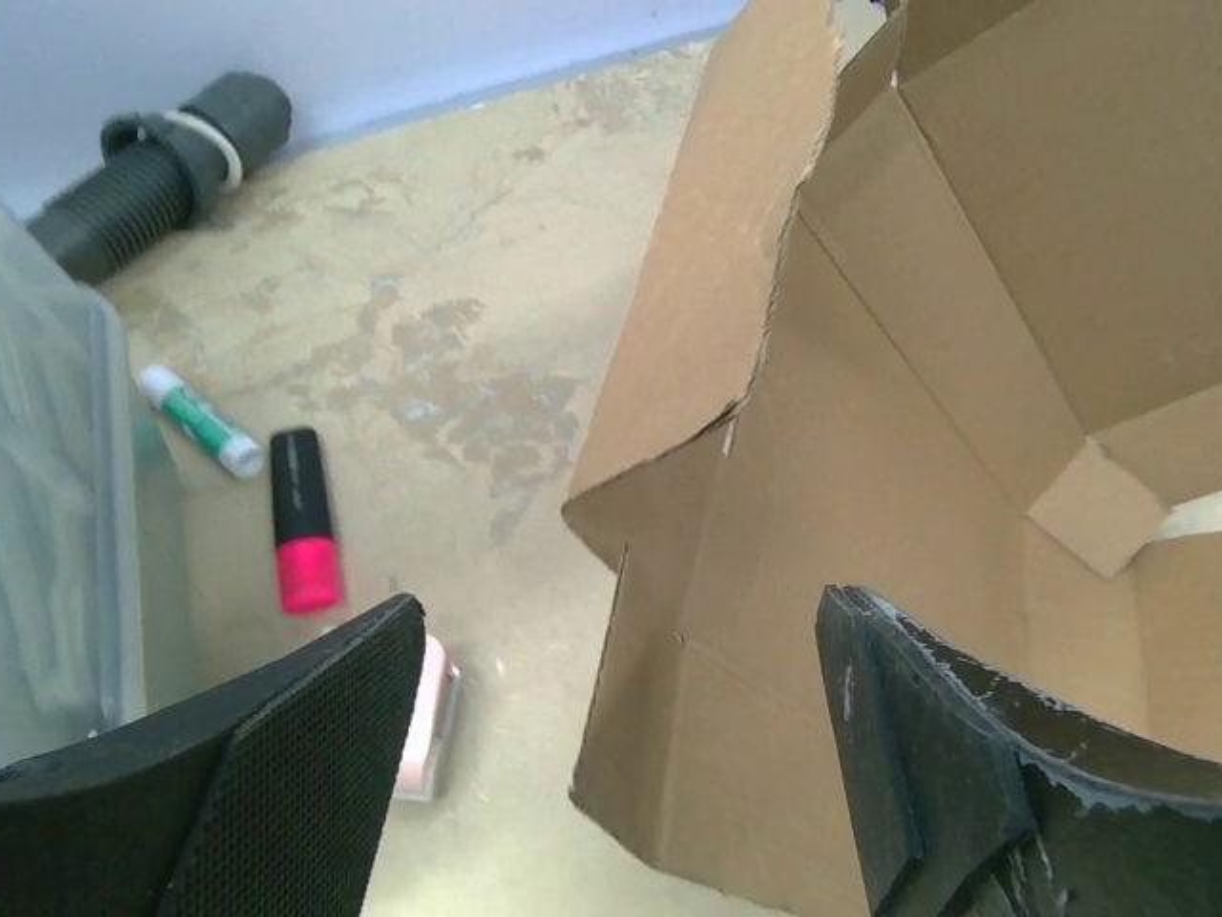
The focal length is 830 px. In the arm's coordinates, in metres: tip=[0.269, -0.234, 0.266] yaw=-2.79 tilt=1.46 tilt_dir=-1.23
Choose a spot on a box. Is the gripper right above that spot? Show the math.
Box: at (1054, 281)
Going straight down, the gripper lands at: (618, 692)
Gap right in the image ≈ 0.198 m
Gap up in the image ≈ 0.227 m
Image right, in the arm's axes = (cos(yaw), sin(yaw)) = (cos(-2.79), sin(-2.79)) = (-0.939, -0.344)
Image up, in the arm's axes = (-sin(yaw), cos(yaw)) = (0.344, -0.939)
Move = gap right * image right + gap up * image up = 0.198 * (-0.939, -0.344) + 0.227 * (0.344, -0.939) = (-0.108, -0.281) m
Goal = tip + move = (0.269, -0.234) + (-0.108, -0.281) = (0.161, -0.515) m
Distance to move = sqrt((-0.108)^2 + (-0.281)^2) = 0.301 m
Lined up (within 0.02 m)? 0.301 >= 0.02, so no
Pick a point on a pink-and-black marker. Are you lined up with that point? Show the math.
Pink-and-black marker: at (302, 511)
Going straight down, the gripper lands at: (618, 692)
Gap right in the image ≈ -0.154 m
Gap up in the image ≈ 0.150 m
Image right, in the arm's axes = (cos(yaw), sin(yaw)) = (cos(-2.79), sin(-2.79)) = (-0.939, -0.344)
Image up, in the arm's axes = (-sin(yaw), cos(yaw)) = (0.344, -0.939)
Move = gap right * image right + gap up * image up = -0.154 * (-0.939, -0.344) + 0.150 * (0.344, -0.939) = (0.196, -0.088) m
Goal = tip + move = (0.269, -0.234) + (0.196, -0.088) = (0.465, -0.322) m
Distance to move = sqrt(0.196^2 + (-0.088)^2) = 0.215 m
Lined up (within 0.02 m)? 0.215 >= 0.02, so no
